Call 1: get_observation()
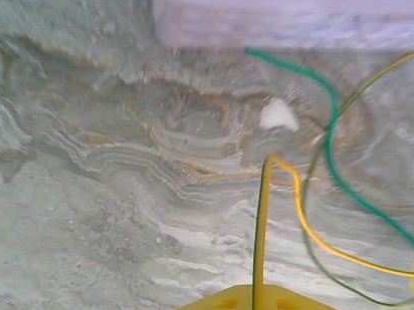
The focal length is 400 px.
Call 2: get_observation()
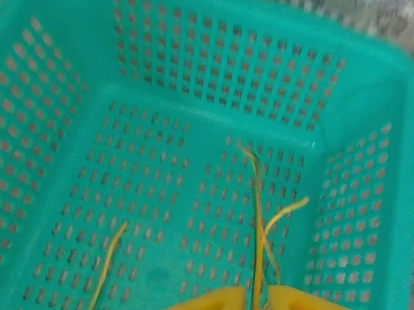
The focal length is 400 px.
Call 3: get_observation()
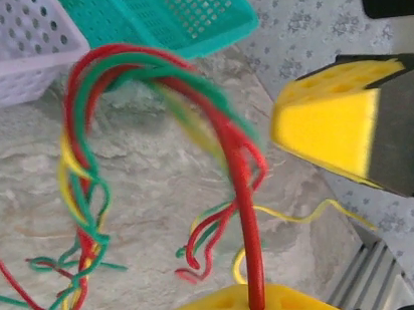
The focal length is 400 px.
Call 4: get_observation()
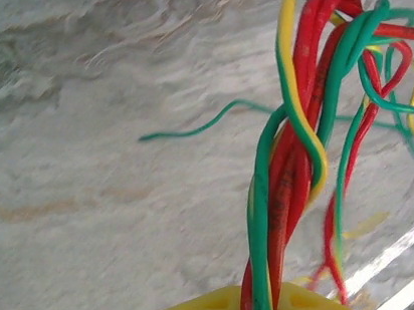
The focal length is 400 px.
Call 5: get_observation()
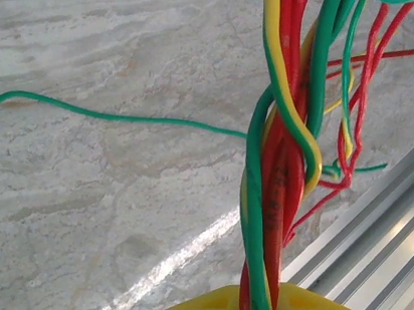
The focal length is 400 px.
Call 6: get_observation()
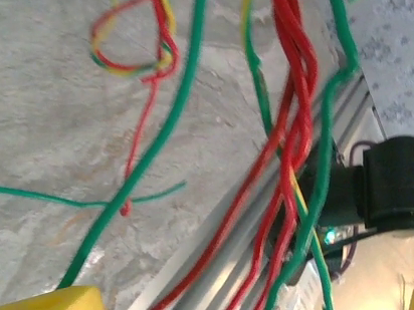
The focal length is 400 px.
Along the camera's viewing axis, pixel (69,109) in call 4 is 292 millimetres out.
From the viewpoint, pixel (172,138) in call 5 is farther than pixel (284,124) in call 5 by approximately 177 millimetres.
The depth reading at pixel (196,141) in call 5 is 249 millimetres.
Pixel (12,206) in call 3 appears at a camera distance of 320 millimetres.
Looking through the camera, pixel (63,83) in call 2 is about 296 millimetres away.
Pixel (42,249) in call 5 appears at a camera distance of 216 millimetres.
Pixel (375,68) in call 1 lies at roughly 223 millimetres from the camera.
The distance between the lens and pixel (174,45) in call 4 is 301 millimetres.
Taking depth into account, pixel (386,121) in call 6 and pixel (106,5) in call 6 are 541 millimetres apart.
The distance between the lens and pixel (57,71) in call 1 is 196 millimetres.
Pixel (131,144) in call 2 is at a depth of 325 millimetres.
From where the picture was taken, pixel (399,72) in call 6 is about 607 millimetres away.
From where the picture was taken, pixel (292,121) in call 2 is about 314 millimetres away.
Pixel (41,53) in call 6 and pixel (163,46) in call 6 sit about 96 millimetres from each other.
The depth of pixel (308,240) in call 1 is 207 millimetres.
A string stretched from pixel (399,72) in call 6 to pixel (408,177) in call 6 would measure 353 millimetres.
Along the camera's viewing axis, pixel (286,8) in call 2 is 254 millimetres out.
